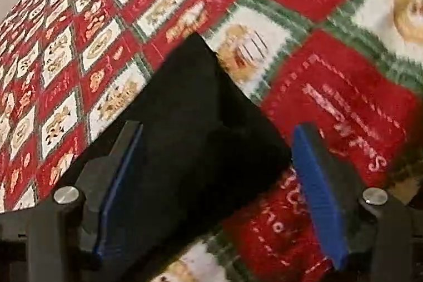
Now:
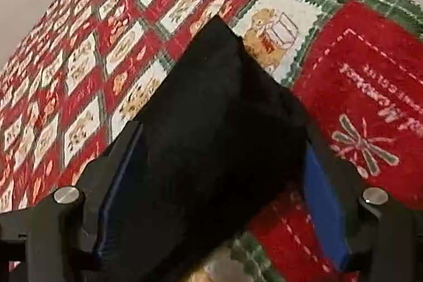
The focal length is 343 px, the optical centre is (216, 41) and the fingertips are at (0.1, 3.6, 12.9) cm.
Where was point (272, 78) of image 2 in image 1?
[243, 94]
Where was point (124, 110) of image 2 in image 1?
[102, 109]
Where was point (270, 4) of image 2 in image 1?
[243, 21]
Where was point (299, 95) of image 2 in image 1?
[267, 110]
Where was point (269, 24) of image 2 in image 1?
[242, 40]
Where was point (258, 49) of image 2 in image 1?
[230, 63]
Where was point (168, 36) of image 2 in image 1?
[145, 40]
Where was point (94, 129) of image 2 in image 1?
[71, 125]
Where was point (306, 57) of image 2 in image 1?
[274, 77]
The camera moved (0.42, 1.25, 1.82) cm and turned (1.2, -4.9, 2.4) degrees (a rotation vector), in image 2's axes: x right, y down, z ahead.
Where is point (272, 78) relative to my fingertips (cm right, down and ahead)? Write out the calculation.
In image 1: (243, 94)
Lens distortion: small
Without the rotation = (243, 94) rotated by (-1.2, 4.9, -2.4) degrees = (275, 100)
Disparity in y = 100 - 78 = 22 px
Pixels from centre = 100 - 41 = 59 px
Depth = (focal length * move down - pixels from centre * move ahead) / disparity = (343 * 1.25 - 59 * 1.82) / 22 = (428.75 - 107.38) / 22 = 321.37 / 22 = 14.6 cm
Right of the camera = (x - centre x) * depth / focal length = (272 - 216) * 14.6 / 343 = 2.4 cm
Down from the camera = (y - centre y) * depth / focal length = (78 - 41) * 14.6 / 343 = 1.6 cm
From the fingertips = (right, down, depth) - fingertips = (2.4, 1.6, 14.6) - (0.1, 3.6, 12.9) = (2.3, -2.0, 1.7) cm
Is that point where the fingertips would close? no
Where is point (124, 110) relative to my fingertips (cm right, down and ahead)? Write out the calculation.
In image 1: (102, 109)
Lens distortion: too large to triangulate
Estimated depth ≈ 29.2 cm
Right of the camera ≈ -8.2 cm
Down from the camera ≈ 6.1 cm
From the fingertips = (right, down, depth) - fingertips = (-8.2, 6.1, 29.2) - (0.1, 3.6, 12.9) = (-8.3, 2.5, 16.3) cm
Is that point where the fingertips would close? no
